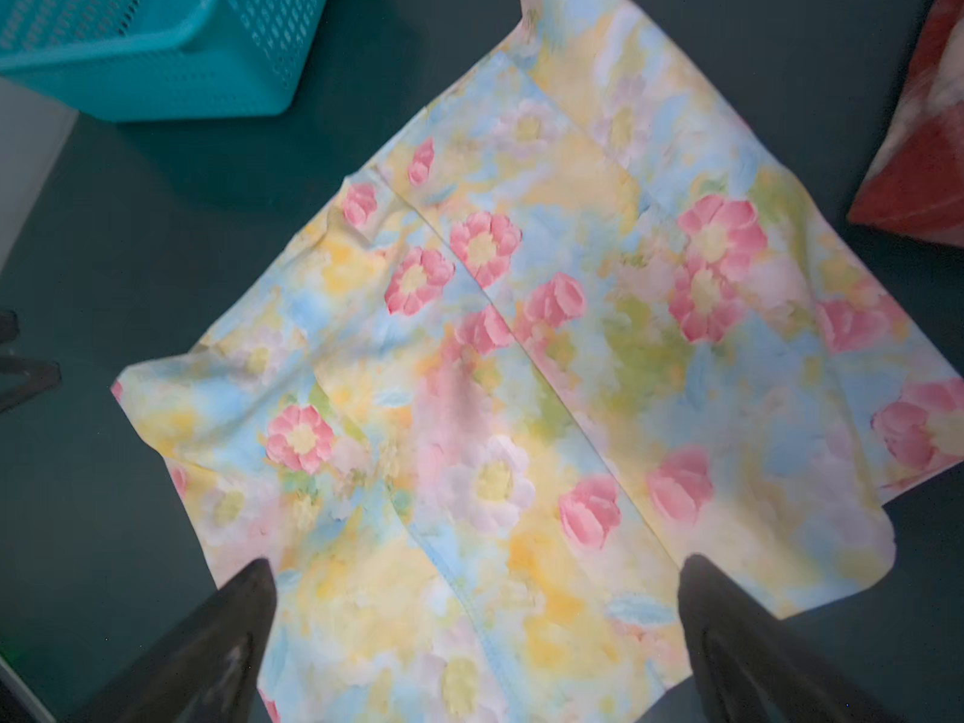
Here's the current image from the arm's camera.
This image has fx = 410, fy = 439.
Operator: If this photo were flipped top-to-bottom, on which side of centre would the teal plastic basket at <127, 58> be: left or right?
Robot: left
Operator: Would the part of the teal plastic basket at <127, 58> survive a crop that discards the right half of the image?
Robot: yes
